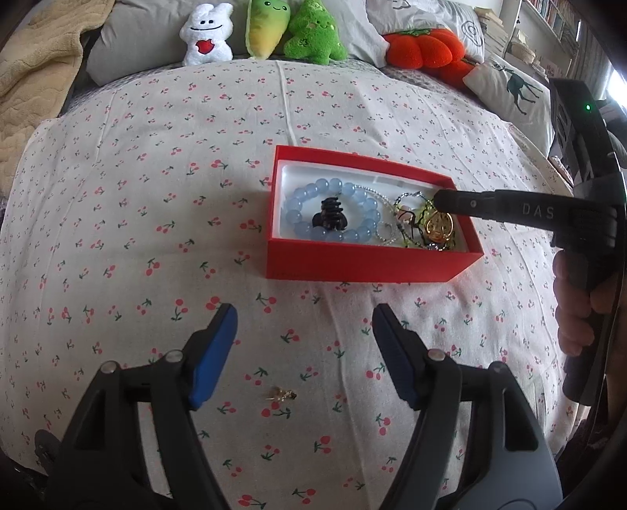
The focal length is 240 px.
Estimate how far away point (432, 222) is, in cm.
19.5
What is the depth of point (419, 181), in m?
0.212
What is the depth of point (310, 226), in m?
0.164
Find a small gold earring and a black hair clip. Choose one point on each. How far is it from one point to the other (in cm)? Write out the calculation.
Small gold earring: at (281, 393), depth ≈ 13.7 cm
Black hair clip: at (330, 218), depth ≈ 16.0 cm
Gap in the image plane ≈ 12.0 cm
Depth gap = 16.0 − 13.7 = 2.3 cm
Straight-line distance = √(gap in the image plane² + depth gap²) = √(12.0² + 2.3²) = 12.2 cm
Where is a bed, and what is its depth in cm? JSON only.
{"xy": [156, 165], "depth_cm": 22.4}
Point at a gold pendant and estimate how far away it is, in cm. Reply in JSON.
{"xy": [438, 230], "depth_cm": 19.0}
